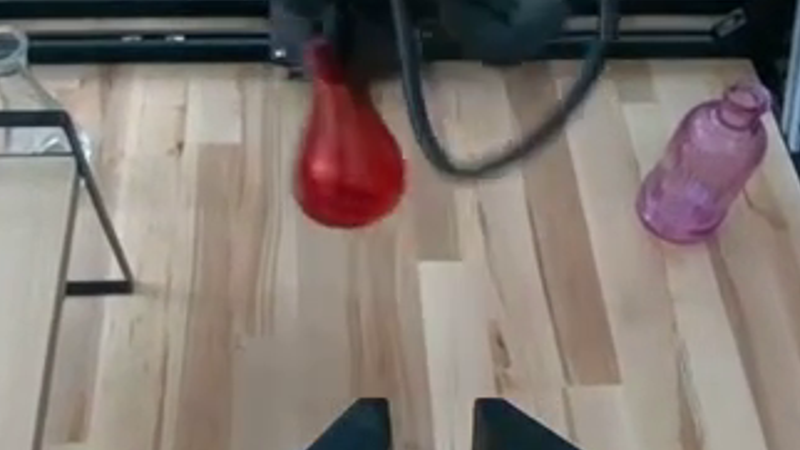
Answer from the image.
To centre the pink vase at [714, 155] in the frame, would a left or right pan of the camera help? Right.
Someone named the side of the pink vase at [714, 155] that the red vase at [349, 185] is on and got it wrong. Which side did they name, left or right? Right.
